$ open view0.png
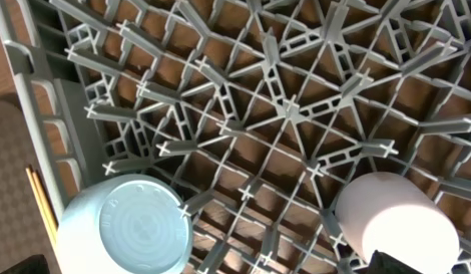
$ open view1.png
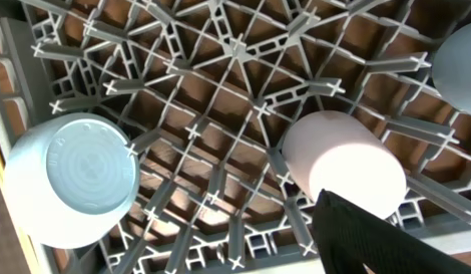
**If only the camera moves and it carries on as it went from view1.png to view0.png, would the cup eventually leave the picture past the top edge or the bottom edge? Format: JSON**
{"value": "the bottom edge"}

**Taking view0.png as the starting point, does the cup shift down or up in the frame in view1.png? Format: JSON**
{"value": "up"}

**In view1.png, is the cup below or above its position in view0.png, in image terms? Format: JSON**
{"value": "above"}

